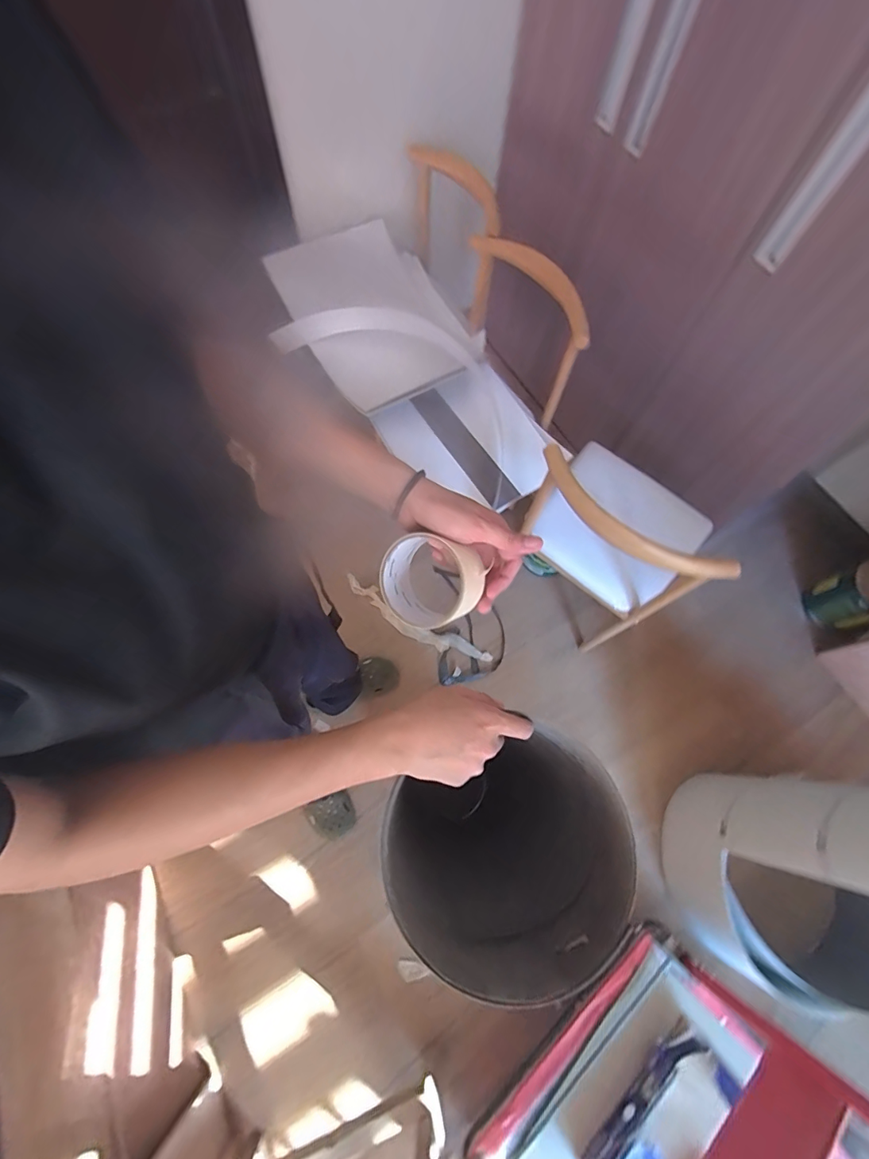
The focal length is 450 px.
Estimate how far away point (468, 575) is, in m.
0.39
